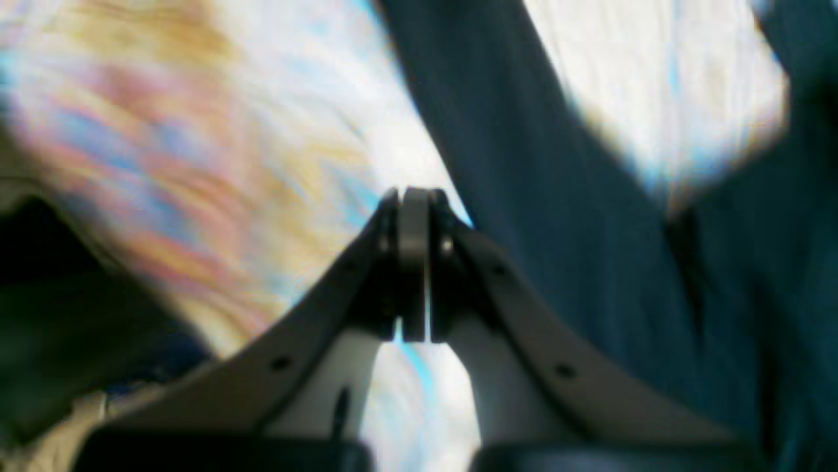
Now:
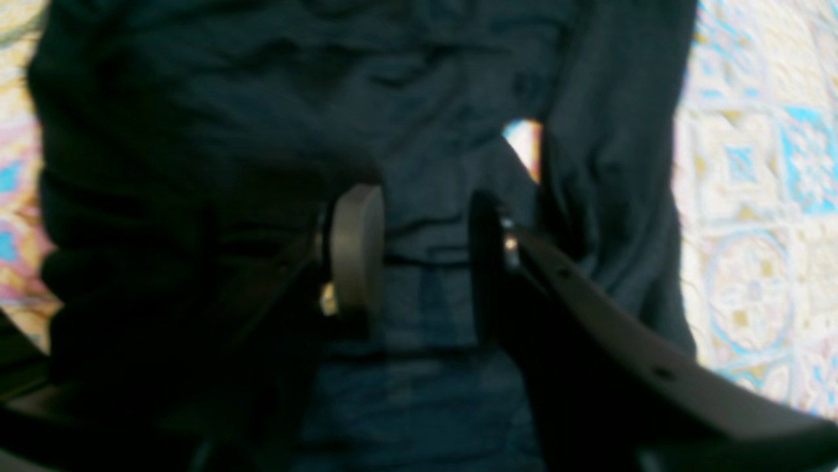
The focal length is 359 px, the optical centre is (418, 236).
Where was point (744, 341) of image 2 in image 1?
out of view
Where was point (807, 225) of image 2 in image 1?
out of view
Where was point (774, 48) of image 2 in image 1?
out of view
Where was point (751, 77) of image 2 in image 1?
out of view
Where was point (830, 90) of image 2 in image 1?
out of view
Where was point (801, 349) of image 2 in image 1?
out of view
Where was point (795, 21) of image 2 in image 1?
out of view
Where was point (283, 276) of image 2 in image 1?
on the gripper
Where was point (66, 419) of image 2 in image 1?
on the gripper
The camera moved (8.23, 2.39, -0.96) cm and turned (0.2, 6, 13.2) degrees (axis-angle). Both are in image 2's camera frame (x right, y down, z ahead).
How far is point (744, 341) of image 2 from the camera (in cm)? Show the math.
Same point in image 1: out of view, so can't triangulate
Depth: about 24.2 cm
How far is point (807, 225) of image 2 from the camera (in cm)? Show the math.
Same point in image 1: out of view, so can't triangulate
Depth: about 26.2 cm
